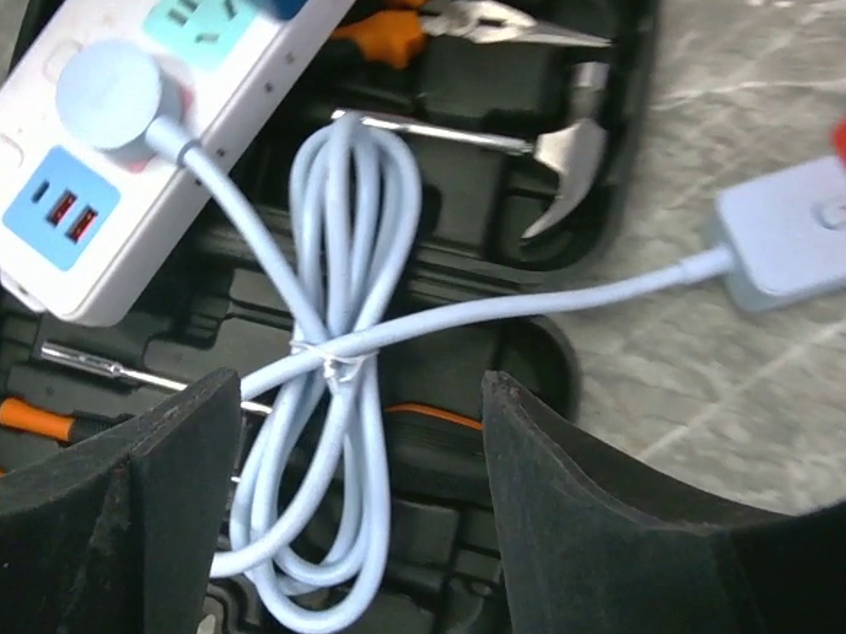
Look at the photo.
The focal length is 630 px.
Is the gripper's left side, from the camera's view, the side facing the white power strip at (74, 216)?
Yes

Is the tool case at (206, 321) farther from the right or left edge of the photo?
Right

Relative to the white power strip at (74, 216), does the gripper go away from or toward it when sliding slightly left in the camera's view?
Toward

